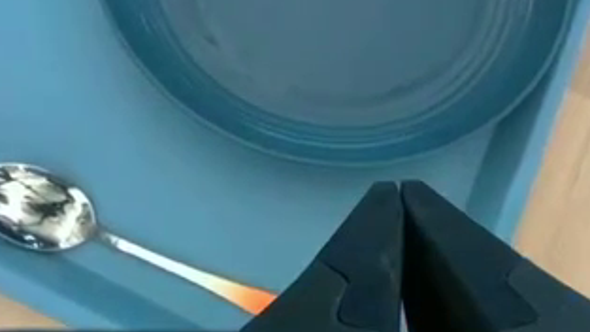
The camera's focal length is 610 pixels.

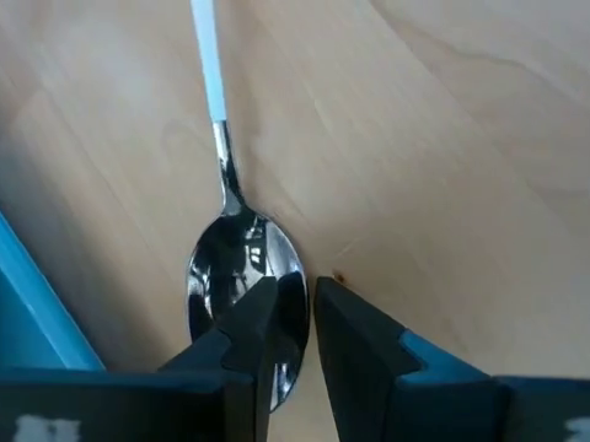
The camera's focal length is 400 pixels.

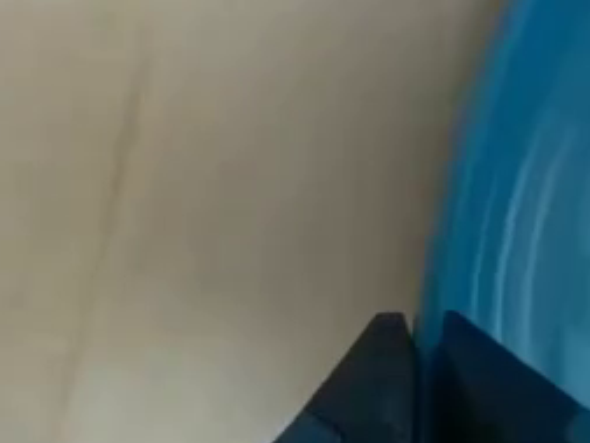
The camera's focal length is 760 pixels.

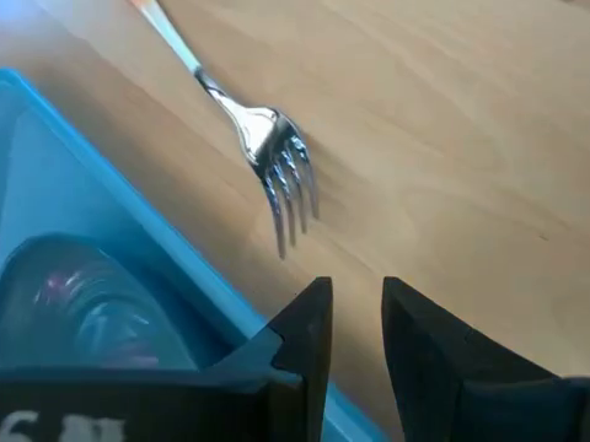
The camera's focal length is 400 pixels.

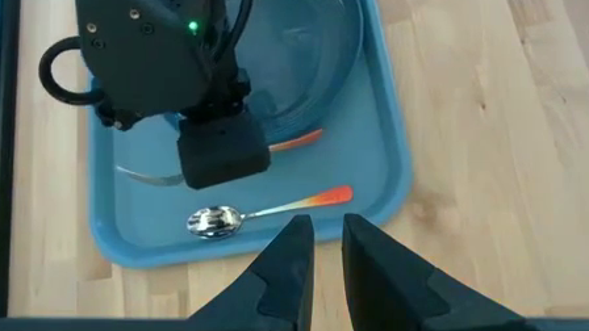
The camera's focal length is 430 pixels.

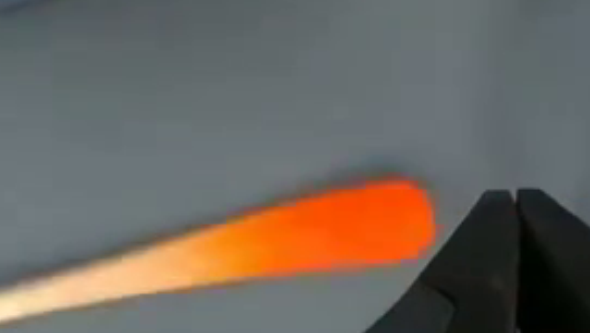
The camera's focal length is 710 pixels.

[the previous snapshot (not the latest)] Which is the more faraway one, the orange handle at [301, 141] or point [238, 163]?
orange handle at [301, 141]
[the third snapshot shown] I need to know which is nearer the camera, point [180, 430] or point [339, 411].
point [339, 411]
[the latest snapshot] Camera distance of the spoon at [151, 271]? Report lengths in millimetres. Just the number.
133
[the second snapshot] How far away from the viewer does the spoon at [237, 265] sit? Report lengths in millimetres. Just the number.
107
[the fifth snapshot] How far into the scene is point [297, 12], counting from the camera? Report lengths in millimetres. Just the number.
476
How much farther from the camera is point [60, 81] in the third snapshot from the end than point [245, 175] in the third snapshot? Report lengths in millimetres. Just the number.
138
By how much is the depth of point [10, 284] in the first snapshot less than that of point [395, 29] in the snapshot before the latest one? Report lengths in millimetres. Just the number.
187
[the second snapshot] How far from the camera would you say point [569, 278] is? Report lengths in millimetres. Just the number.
91
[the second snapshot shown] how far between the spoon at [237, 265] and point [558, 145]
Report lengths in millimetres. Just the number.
78
